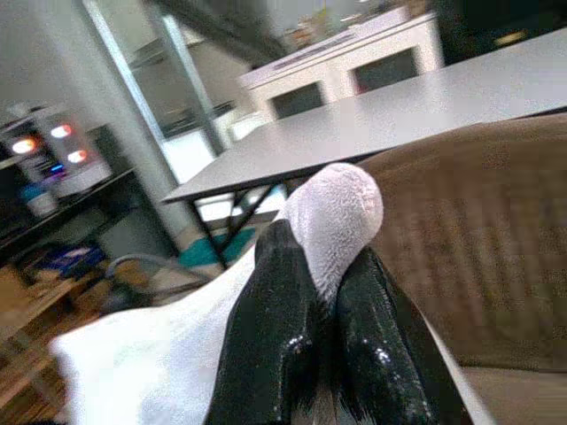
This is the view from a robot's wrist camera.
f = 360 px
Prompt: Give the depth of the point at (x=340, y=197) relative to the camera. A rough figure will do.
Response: It's 7 centimeters away.

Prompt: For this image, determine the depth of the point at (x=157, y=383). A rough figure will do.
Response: About 11 centimeters from the camera.

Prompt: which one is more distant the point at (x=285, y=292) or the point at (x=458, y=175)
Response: The point at (x=458, y=175) is more distant.

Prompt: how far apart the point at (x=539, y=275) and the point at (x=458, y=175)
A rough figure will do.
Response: Close to 18 centimeters.

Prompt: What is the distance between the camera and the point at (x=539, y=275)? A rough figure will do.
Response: Depth: 49 centimeters.

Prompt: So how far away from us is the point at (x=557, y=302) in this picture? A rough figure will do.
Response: Approximately 49 centimeters.

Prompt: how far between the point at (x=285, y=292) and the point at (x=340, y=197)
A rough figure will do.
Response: Just about 2 centimeters.

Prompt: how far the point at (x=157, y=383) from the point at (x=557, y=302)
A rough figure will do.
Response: Straight line: 56 centimeters.

